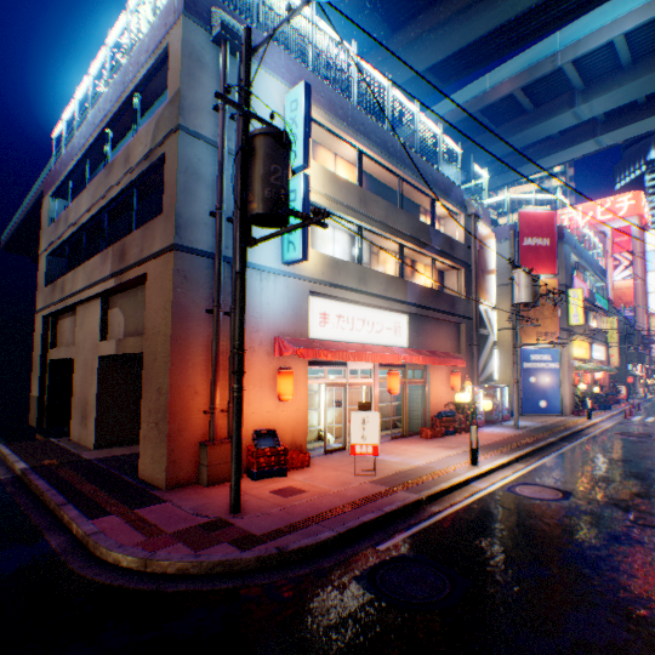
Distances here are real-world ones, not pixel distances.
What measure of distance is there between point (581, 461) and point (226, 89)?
48.5ft

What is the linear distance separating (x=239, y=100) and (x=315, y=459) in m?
10.5

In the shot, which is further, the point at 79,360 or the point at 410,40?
the point at 410,40

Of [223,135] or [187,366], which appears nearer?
[187,366]

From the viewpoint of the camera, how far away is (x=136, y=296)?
1267cm

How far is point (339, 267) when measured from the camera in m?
13.8

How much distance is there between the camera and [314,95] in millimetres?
13574

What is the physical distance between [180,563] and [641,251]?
260ft

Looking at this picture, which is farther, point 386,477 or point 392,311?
point 392,311

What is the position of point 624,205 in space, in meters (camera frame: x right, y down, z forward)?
(49.46, -20.14, 63.64)

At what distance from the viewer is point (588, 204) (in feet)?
221

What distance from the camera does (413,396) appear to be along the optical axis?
711 inches

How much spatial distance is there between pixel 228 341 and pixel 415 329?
9.75 meters

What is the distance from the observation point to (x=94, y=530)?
666cm

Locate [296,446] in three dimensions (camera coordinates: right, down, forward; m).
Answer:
(-0.92, 3.69, 11.79)

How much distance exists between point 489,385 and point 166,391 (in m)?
18.1

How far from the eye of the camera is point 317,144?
49.0ft

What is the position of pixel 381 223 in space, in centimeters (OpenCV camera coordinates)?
(221, -413, 1577)

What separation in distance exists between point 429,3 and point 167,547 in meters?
31.8

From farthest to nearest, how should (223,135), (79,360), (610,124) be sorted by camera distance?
1. (610,124)
2. (79,360)
3. (223,135)

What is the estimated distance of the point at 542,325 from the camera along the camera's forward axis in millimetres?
25150

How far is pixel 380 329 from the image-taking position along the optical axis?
15.6m

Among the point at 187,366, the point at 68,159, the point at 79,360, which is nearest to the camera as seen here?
the point at 187,366
